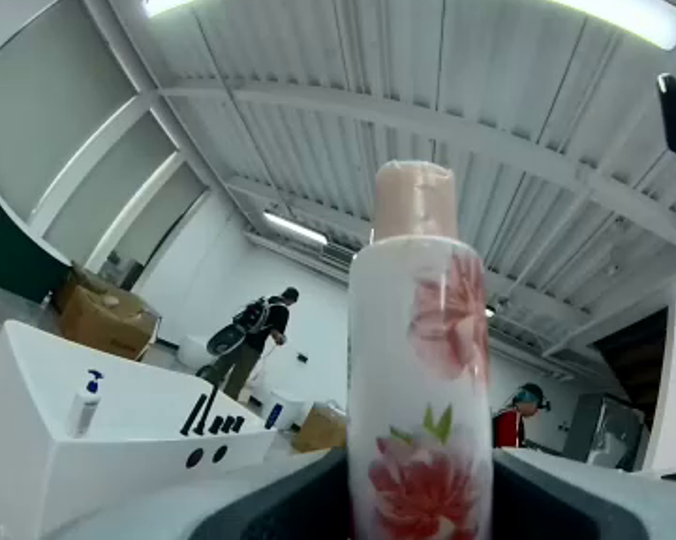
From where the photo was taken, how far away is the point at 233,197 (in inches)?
199.10

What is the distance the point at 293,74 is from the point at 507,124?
5.908 feet

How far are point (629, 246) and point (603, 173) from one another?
83.4cm

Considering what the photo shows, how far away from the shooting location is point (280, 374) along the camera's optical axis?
464.9cm

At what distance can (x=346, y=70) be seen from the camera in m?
1.98

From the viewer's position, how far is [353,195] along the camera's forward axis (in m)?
3.36

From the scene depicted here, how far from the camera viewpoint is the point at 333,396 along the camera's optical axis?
427.1cm

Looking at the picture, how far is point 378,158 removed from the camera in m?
2.62

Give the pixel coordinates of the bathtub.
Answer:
[53,428]

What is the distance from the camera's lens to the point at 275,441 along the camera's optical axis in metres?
3.41

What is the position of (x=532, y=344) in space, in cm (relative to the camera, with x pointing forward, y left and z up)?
(348.5, -288.6, -108.7)

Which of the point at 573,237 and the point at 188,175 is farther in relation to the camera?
the point at 188,175

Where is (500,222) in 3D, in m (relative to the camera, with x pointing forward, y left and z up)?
(2.308, -1.449, 0.482)

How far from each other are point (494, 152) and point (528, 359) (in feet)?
10.82

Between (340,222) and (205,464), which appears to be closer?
(205,464)

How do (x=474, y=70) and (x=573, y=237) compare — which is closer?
(x=474, y=70)

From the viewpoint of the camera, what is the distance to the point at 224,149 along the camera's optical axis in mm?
4157

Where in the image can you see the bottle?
[423,400]

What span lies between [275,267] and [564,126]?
5.07 m
